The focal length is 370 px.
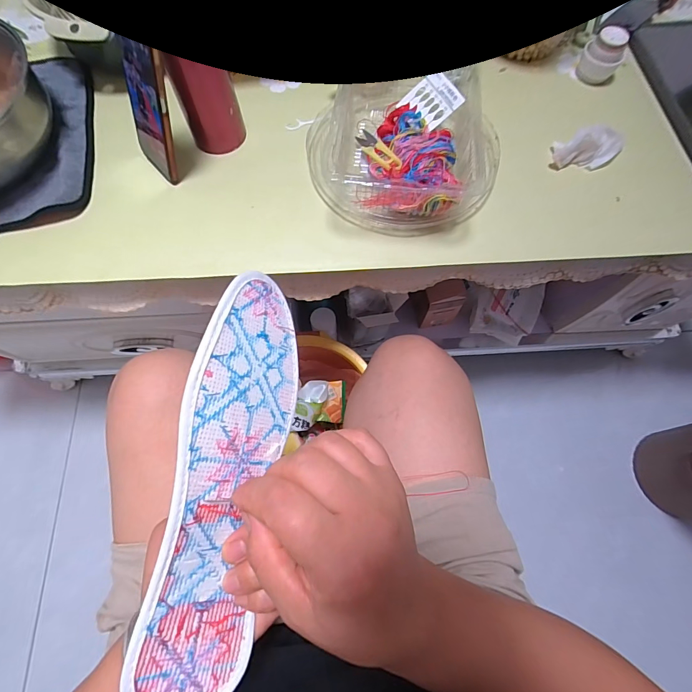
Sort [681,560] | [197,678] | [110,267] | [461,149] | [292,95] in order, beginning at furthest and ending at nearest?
[681,560], [292,95], [461,149], [110,267], [197,678]

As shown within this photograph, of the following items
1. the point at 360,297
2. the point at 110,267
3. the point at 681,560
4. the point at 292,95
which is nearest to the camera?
the point at 110,267

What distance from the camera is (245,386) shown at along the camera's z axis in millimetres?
223

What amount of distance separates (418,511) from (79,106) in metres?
0.679

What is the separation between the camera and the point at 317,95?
51.0cm

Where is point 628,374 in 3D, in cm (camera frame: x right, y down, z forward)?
(79.1, 8.1, 103.4)

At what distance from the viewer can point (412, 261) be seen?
16.90 inches

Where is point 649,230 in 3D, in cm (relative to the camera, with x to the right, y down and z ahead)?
(35.6, -13.6, 43.2)

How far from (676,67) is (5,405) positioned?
1.437 metres

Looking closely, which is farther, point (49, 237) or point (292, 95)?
point (292, 95)

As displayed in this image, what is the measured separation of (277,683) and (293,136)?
560 millimetres

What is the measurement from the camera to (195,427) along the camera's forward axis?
0.640ft

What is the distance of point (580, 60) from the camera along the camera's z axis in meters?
0.517

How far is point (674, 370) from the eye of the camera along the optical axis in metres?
0.966

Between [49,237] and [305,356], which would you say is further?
[305,356]

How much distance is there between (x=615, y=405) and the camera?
37.63 inches

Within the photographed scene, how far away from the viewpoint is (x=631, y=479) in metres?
0.835

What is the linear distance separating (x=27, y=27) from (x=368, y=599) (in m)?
0.898

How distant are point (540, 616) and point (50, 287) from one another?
561 mm

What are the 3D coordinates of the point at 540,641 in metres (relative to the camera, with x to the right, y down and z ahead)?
(0.115, 0.175, 0.219)

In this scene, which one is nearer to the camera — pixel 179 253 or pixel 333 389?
pixel 179 253

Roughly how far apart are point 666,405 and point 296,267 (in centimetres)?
102.9

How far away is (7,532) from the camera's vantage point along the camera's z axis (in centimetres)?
83.2
